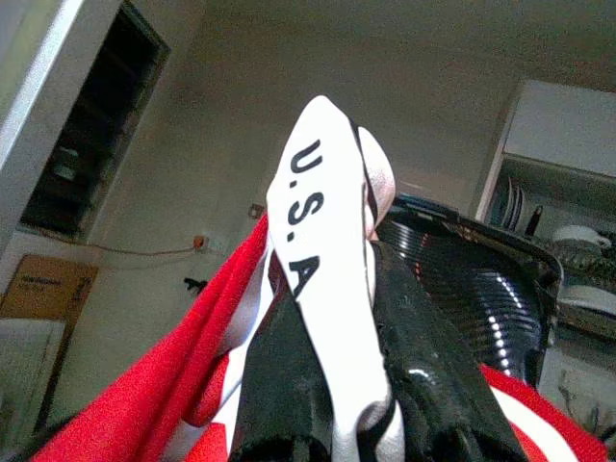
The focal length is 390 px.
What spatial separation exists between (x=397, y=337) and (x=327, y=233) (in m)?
0.023

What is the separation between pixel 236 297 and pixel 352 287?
1.79 inches

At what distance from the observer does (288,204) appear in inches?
3.43

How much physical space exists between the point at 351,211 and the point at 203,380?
0.058 metres

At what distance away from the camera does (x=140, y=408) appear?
8.6 centimetres

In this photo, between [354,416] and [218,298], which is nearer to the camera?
[354,416]

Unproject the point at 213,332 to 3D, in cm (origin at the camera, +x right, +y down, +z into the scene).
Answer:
(-2.3, 2.6, 9.6)

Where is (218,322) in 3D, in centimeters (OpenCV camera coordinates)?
(-2.2, 2.4, 9.7)

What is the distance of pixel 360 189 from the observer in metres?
0.079

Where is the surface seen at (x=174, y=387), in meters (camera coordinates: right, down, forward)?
(-0.031, 0.038, 0.091)

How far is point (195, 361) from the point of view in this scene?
0.305 feet

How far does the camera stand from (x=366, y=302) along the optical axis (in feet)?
0.207

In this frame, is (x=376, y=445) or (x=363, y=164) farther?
(x=363, y=164)

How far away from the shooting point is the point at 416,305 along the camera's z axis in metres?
0.065

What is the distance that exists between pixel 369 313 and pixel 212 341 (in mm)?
49

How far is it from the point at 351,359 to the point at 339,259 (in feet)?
0.056

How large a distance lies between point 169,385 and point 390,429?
5.6cm

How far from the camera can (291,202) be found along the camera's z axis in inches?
3.41

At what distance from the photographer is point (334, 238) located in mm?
71

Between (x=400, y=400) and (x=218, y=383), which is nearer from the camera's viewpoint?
(x=400, y=400)

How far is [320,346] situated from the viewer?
0.199 feet
